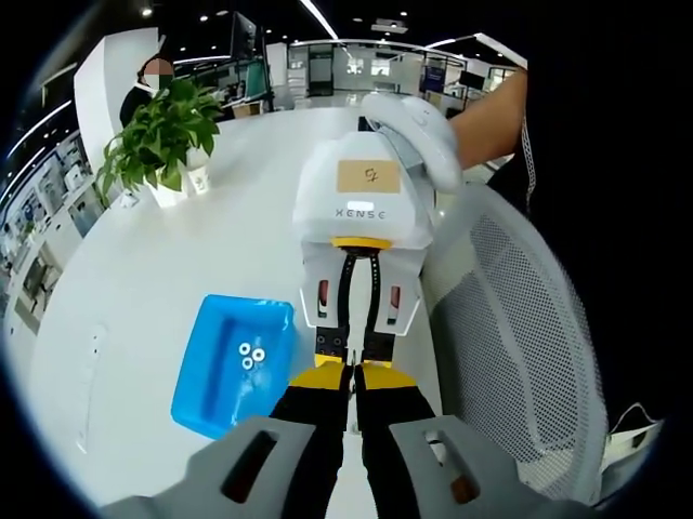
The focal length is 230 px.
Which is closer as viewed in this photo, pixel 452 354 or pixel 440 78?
pixel 452 354

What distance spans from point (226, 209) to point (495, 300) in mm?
539

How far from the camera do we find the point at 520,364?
173 mm

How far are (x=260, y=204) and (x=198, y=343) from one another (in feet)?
1.110

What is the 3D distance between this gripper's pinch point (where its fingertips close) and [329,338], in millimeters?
45

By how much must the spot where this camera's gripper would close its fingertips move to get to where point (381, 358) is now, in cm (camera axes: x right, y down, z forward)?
(1.9, 1.1, 3.5)

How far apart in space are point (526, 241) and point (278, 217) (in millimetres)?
420

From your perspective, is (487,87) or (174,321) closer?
(174,321)

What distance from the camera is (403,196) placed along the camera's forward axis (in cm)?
8.8

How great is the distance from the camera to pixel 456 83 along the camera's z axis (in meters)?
3.435

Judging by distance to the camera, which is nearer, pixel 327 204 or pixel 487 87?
pixel 327 204

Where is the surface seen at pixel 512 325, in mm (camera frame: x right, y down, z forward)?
(182, 73, 202)

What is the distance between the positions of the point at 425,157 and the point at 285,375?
0.790 feet

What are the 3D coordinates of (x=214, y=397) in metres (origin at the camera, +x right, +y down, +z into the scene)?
(-0.163, 0.164, 0.203)

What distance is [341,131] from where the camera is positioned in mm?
866

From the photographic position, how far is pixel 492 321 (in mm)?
233

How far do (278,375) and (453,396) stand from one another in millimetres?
210

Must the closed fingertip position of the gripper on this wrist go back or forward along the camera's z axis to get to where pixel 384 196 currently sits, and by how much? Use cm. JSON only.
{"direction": "back", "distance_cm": 2.8}

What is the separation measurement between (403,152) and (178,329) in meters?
0.361

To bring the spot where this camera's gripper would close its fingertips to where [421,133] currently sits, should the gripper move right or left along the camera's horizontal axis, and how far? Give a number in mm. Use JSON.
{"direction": "right", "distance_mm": 28}

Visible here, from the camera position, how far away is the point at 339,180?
90mm

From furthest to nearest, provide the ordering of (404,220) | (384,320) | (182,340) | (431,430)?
(182,340) > (384,320) > (404,220) > (431,430)

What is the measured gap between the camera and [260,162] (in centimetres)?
63.9

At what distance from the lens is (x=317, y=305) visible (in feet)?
0.518

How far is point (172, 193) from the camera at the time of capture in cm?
46.2

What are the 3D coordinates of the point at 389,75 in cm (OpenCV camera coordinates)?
(95.3, -456.8, 417.6)

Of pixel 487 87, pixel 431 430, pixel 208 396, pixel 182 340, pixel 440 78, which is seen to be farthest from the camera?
pixel 440 78
